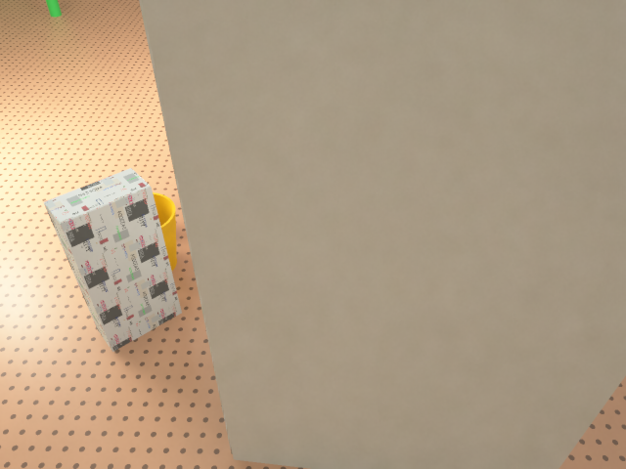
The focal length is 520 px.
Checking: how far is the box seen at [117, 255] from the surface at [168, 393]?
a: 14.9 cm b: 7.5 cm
a
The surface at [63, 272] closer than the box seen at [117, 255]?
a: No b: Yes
a
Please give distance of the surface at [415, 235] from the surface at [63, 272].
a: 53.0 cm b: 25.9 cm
a
